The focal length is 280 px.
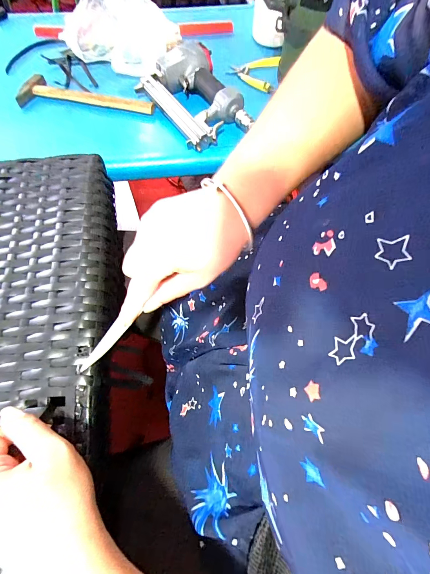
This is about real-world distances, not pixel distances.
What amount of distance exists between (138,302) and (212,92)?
52.9 cm

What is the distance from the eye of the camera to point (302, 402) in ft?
0.440

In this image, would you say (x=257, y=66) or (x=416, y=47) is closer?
(x=416, y=47)

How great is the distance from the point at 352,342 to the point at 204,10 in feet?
3.364

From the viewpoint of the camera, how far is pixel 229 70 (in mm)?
652

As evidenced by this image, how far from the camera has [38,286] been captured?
29.6cm

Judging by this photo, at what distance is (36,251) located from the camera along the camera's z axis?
12.28 inches

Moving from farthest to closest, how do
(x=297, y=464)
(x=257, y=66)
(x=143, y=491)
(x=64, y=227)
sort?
(x=257, y=66), (x=64, y=227), (x=143, y=491), (x=297, y=464)

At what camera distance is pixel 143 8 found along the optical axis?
620 millimetres

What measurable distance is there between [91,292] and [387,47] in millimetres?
321

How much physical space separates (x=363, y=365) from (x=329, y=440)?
0.037m

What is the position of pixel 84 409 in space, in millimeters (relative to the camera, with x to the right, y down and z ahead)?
(-117, 110, 251)

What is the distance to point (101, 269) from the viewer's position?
0.314 m

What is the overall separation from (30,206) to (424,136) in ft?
1.273

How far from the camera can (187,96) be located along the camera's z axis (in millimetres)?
593

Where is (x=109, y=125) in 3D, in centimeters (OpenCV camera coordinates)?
(-22.3, -34.1, 58.8)

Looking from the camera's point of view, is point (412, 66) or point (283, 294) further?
point (412, 66)

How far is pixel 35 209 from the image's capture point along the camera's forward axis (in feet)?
1.113

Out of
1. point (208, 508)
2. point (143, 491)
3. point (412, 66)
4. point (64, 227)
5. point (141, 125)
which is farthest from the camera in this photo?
point (141, 125)

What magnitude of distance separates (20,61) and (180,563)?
93.6 centimetres

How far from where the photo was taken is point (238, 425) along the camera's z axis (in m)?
0.245

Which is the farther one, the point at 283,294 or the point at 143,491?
the point at 143,491

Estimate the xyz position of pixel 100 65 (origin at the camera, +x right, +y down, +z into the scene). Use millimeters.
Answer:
(-255, -492, 619)
